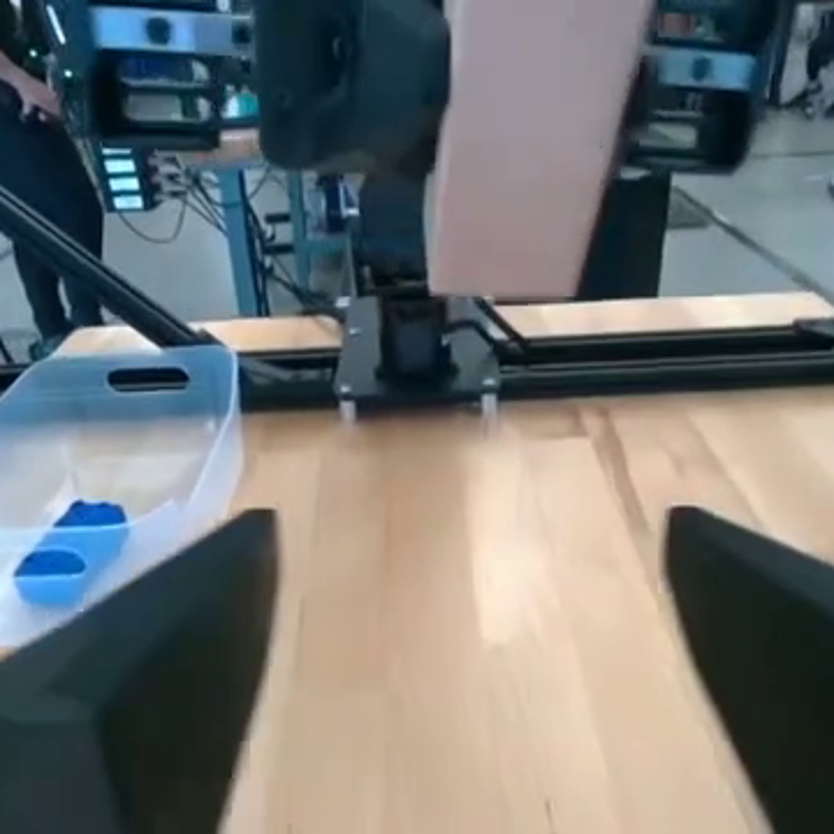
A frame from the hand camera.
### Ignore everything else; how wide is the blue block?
3 cm

